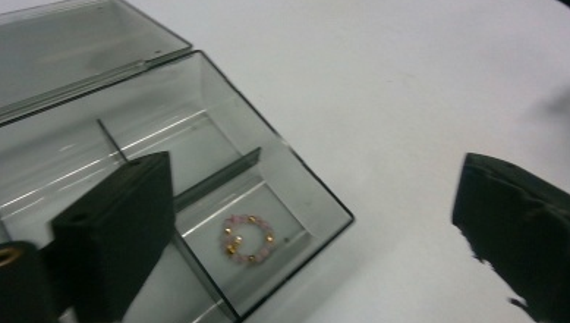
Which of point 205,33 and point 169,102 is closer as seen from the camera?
point 169,102

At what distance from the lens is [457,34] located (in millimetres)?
329

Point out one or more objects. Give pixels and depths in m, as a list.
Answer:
- box [282, 141]: 0.155 m

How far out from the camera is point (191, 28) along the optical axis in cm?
24.6

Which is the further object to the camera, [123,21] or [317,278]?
[123,21]

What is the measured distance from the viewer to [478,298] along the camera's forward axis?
0.185 m

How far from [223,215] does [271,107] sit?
0.086 meters

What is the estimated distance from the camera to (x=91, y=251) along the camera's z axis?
0.061 meters

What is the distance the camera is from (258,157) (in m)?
0.180

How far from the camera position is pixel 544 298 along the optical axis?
0.202 feet

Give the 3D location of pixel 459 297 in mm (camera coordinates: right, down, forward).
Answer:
(101, 78, 184)

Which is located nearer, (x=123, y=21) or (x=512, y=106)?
(x=123, y=21)

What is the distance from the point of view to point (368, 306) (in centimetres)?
17.0

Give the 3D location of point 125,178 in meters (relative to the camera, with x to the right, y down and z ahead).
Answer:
(-0.039, 0.004, 0.077)

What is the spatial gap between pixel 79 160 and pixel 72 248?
5.17 inches

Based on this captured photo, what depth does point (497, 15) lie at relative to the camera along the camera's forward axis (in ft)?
1.216

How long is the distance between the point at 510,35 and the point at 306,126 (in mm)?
295

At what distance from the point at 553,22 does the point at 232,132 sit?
44.4cm
